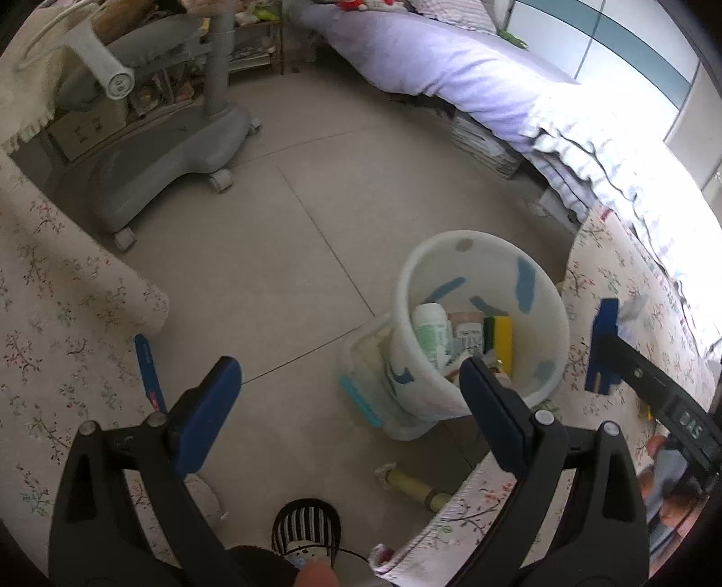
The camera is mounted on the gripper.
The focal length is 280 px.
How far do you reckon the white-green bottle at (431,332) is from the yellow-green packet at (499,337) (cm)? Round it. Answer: The Euclidean distance from the white-green bottle at (431,332) to the yellow-green packet at (499,337) measures 8 cm.
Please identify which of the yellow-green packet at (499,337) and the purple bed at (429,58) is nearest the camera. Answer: In this photo, of the yellow-green packet at (499,337) and the purple bed at (429,58), the one closer to the camera is the yellow-green packet.
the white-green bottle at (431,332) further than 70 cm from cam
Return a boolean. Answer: false
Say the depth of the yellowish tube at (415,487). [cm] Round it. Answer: In this image, the depth of the yellowish tube at (415,487) is roughly 33 cm.
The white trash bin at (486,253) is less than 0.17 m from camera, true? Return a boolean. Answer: false
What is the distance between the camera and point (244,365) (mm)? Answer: From the lens, point (244,365) is about 466 mm away.
